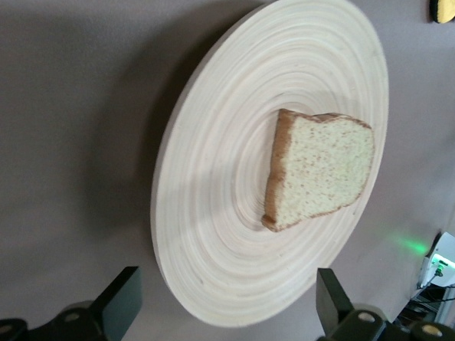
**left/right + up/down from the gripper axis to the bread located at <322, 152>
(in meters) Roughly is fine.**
Go 0.09 m to the right and 0.07 m up.

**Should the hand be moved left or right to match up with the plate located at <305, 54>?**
The answer is right.

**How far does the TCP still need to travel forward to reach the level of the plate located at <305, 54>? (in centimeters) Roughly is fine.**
That'd be 11 cm.

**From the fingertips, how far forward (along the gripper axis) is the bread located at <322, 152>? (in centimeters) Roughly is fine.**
Close to 14 cm.

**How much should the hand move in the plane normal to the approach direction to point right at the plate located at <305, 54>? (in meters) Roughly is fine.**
Aligning the claw with the plate located at <305, 54> in the gripper's own frame takes 0.06 m to the right and 0.16 m up.

